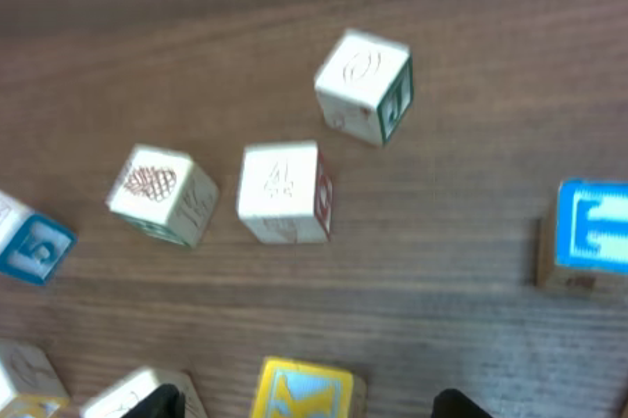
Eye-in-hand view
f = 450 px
Direction to move the gripper sideways, away from the white cube @ (366, 74): left.
The horizontal direction the whitish cube @ (164, 193) must move in the image to reach the white cube @ (366, 74) is right.
The white cube @ (366, 74) is the target; the vertical direction the whitish cube @ (164, 193) needs to travel in the image is up.
